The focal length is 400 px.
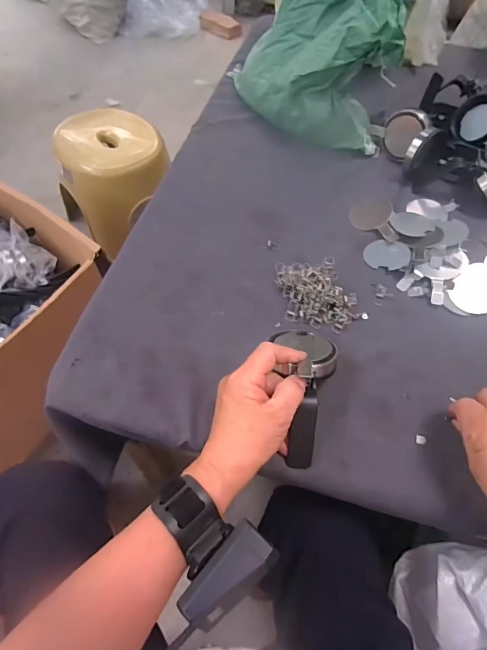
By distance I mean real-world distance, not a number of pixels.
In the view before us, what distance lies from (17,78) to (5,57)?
247mm

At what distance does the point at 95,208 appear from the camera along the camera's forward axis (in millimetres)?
999

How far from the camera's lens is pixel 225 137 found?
0.626 metres

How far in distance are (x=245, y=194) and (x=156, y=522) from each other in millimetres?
425

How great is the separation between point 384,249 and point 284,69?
319mm

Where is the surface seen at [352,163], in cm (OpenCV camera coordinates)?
(16.4, -24.3, 59.7)

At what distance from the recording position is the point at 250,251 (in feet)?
1.627

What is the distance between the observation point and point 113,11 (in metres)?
1.802

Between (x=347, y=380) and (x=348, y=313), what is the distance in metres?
0.080

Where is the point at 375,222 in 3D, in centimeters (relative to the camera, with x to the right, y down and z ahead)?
(17.3, -13.4, 52.0)

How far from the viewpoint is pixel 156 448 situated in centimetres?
54.9

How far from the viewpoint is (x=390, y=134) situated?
0.591 meters

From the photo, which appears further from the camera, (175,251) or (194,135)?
(194,135)

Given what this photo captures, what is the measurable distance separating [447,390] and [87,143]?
0.985 meters

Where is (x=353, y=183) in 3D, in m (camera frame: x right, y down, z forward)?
(0.159, -0.204, 0.572)

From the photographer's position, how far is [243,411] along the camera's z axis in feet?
1.020

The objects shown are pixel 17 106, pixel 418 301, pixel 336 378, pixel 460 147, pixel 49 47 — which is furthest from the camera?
pixel 49 47

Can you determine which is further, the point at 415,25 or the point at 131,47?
the point at 131,47

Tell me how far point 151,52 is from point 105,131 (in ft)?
4.001

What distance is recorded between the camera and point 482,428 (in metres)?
0.312

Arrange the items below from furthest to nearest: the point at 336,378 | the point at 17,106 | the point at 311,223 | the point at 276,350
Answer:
1. the point at 17,106
2. the point at 311,223
3. the point at 336,378
4. the point at 276,350

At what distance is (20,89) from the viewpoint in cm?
157.3

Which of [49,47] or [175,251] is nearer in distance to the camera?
[175,251]
